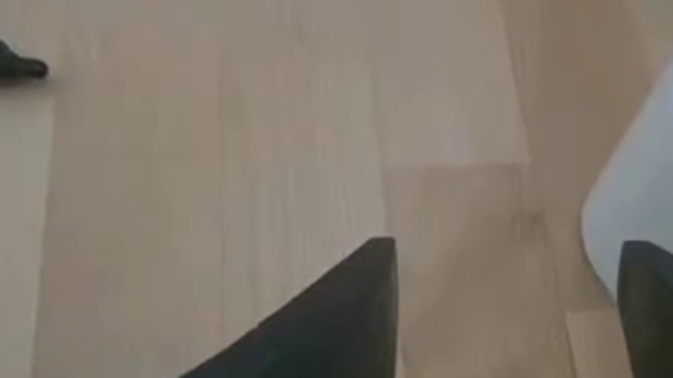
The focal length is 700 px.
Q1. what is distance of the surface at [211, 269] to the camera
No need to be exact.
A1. 19 cm.

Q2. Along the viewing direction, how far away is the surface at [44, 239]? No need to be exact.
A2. 20 cm.

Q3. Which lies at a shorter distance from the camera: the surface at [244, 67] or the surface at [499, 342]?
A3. The surface at [499, 342].

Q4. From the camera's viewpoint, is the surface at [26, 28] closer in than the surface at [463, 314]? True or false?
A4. False.

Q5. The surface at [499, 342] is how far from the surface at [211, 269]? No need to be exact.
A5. 8 cm.

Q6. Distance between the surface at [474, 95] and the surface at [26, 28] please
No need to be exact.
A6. 14 cm.

